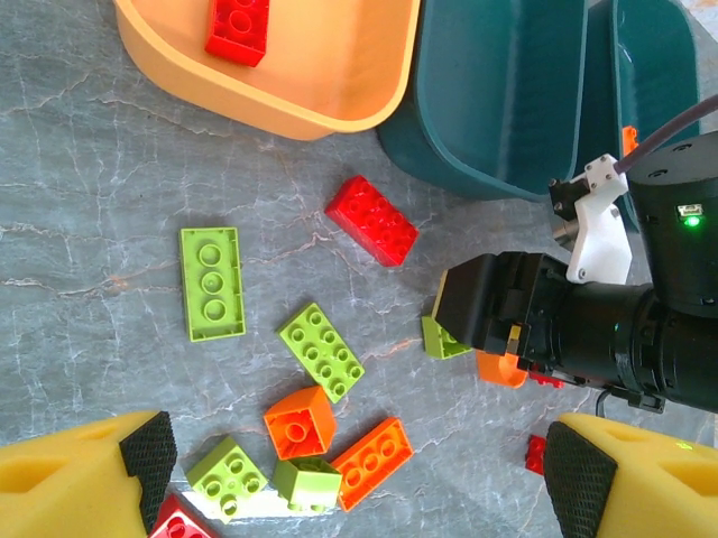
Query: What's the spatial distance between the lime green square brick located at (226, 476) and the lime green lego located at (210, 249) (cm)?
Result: 13.0 centimeters
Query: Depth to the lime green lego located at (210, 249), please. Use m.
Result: 0.256 meters
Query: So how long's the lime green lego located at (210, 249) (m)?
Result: 0.063 meters
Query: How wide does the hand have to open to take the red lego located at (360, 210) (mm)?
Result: 35 millimeters
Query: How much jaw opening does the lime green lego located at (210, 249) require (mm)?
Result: 32 millimeters
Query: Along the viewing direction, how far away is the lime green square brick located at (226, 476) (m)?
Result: 0.247 meters
